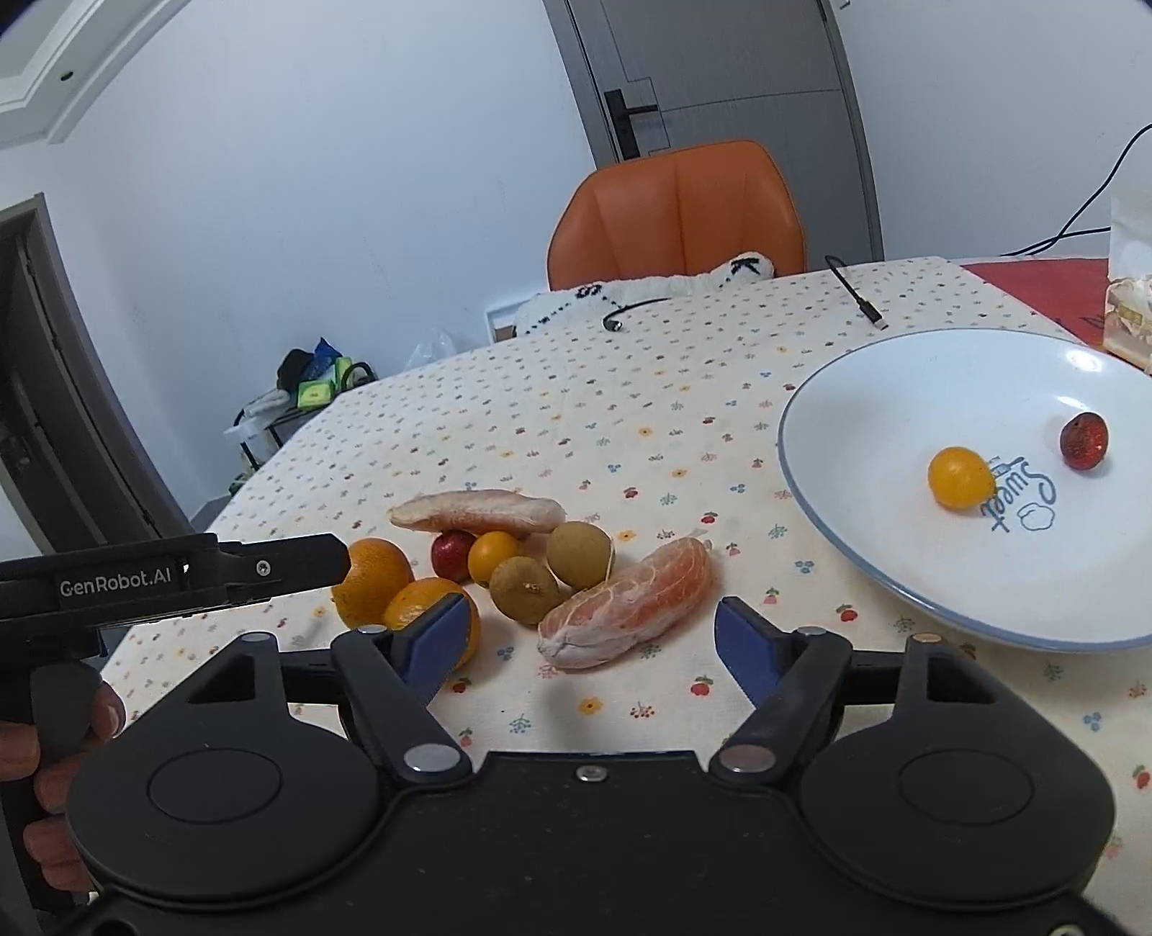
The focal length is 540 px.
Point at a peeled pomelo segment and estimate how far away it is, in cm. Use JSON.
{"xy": [630, 609], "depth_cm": 17.5}
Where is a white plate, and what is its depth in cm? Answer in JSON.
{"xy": [1050, 567], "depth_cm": 14.0}
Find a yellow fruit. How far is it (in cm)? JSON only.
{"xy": [962, 482], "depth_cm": 16.8}
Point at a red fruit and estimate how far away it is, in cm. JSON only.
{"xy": [450, 547], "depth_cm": 23.7}
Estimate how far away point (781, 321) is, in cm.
40.7
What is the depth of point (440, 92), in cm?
136.6
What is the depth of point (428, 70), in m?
1.32
